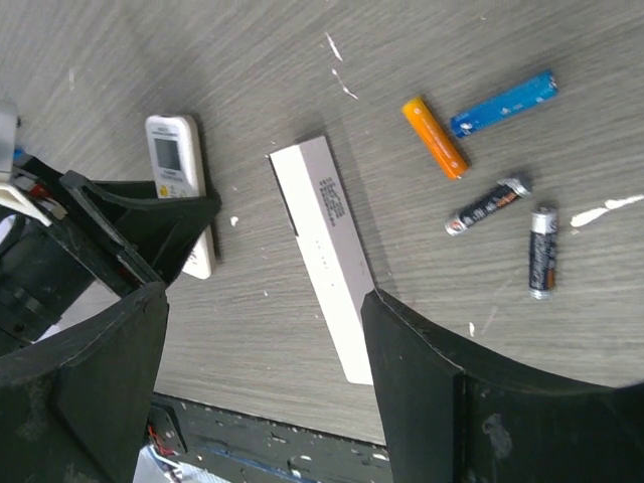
### 400 millimeters forward along the gripper axis — would that still leave it short of the white remote? Write 1 for yes and 0 for no.
0

### 30 millimeters forward along the gripper axis — would that still leave it short of the blue battery at <535, 91>? Write 1 for yes and 0 for no.
1

### 160 millimeters forward along the gripper axis — would that still leave it short of the orange battery at <420, 118>? Write 1 for yes and 0 for no.
0

### Need the left-right offset of the blue battery at <535, 91> wrt the fingertips.
108 millimeters right

### In order to align with the orange battery at <420, 118>, should the arm translate left or right?
right

